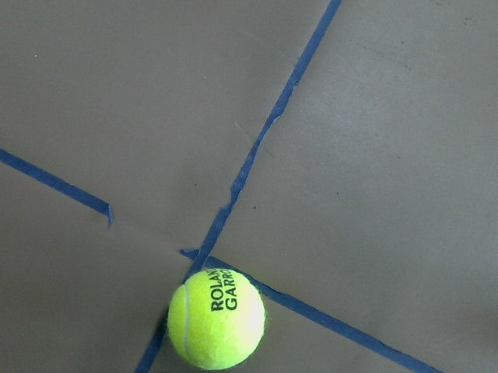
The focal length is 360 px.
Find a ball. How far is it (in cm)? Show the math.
Position in the image: (216, 308)
Edges: (167, 319), (264, 319)
Size in pixels = 264 - 167 = 97 px
Real size ≈ 6.6 cm
Depth = focal length × real size / size in pixels = 360 × 6.6 / 97 = 24.5 cm
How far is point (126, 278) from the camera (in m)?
0.299
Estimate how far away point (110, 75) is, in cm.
33.4
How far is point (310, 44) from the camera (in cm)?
34.6
